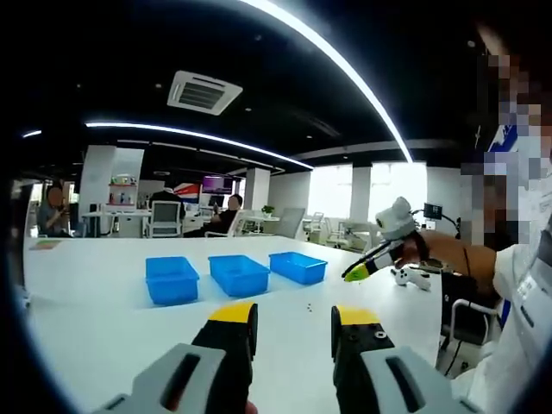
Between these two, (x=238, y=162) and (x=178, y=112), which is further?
(x=238, y=162)

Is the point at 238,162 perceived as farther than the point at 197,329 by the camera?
Yes

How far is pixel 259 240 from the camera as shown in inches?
47.63

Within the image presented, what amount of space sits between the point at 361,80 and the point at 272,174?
442.5 cm

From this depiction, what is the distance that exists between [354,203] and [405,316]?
14.168ft

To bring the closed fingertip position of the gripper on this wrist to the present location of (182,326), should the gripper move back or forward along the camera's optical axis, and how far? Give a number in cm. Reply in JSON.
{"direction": "forward", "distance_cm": 11.3}

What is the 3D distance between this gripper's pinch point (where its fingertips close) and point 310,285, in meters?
0.41

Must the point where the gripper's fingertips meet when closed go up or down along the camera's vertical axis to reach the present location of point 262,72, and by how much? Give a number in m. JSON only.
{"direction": "up", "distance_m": 1.938}

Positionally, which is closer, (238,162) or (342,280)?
(342,280)

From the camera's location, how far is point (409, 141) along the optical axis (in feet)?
9.69

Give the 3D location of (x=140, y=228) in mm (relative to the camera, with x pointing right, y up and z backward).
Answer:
(-2396, -97, -2222)

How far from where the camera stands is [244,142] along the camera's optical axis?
3799mm

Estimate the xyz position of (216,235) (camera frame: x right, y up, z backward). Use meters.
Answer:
(-0.941, -0.156, -2.222)

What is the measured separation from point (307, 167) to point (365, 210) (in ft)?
6.65

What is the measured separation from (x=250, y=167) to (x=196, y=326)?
17.808 feet

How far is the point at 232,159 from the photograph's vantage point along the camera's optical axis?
16.273ft

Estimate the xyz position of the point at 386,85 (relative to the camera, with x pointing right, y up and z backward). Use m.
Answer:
(1.279, 1.801, -1.645)

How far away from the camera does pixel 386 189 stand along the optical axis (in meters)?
3.83

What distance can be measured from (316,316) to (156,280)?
33.3 centimetres

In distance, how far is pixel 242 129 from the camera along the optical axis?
10.998 ft

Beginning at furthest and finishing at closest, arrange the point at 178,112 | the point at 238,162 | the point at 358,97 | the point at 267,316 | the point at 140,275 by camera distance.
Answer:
the point at 238,162 → the point at 178,112 → the point at 358,97 → the point at 140,275 → the point at 267,316

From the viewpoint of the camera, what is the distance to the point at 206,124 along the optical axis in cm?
298.0

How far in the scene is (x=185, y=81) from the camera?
1426mm

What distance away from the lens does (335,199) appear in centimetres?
466.9

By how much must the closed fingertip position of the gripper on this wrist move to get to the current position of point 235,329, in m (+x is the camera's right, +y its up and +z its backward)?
(-0.024, -0.001, 0.049)

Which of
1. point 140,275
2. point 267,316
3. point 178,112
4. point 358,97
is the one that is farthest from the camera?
point 178,112

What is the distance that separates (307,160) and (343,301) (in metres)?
4.87
